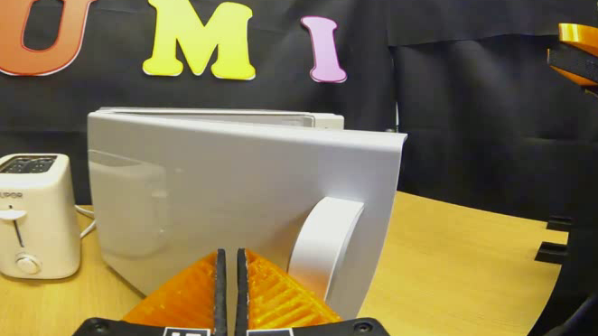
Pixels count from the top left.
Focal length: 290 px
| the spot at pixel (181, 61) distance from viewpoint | 681 millimeters |
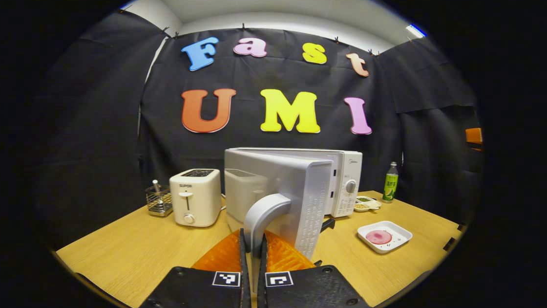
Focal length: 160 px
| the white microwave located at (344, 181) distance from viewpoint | 419 millimeters |
